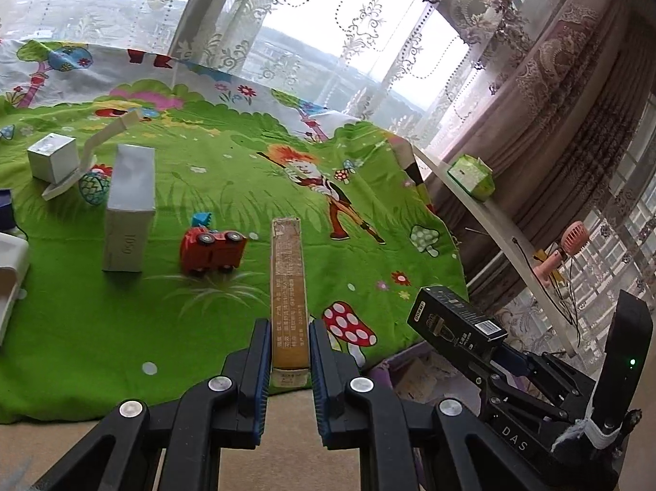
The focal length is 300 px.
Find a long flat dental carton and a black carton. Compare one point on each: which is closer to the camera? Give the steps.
Long flat dental carton: pixel (287, 282), depth ≈ 11.7 cm
Black carton: pixel (456, 326), depth ≈ 19.5 cm
Depths: 11.7 < 19.5
Closer: long flat dental carton
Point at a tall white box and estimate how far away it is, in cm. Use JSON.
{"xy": [130, 210], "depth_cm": 17.1}
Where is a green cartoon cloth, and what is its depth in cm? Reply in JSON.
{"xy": [207, 329], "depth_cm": 21.1}
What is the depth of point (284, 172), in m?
0.46
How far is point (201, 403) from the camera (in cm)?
6.5
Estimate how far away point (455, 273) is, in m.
0.46
